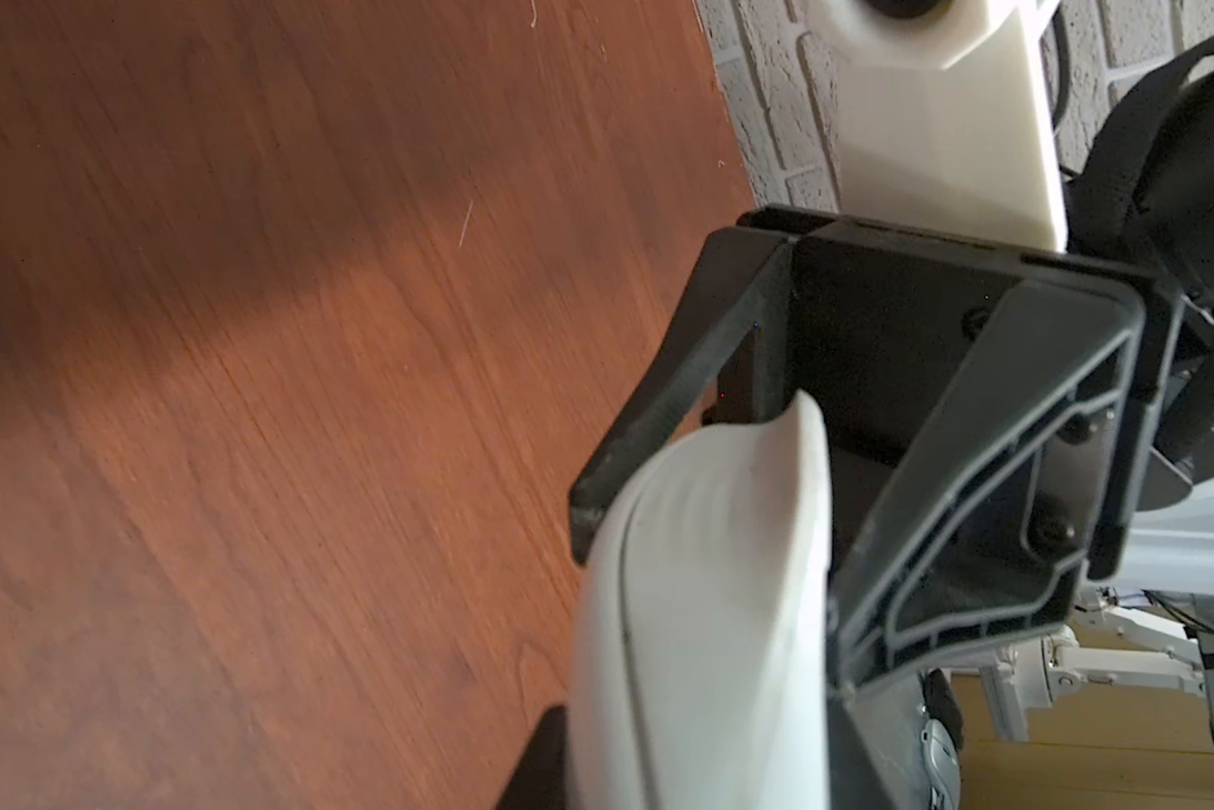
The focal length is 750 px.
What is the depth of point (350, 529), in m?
0.245
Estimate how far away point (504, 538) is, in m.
0.308
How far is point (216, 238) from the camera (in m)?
0.222
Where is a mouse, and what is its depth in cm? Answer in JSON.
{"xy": [706, 652], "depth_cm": 7.5}
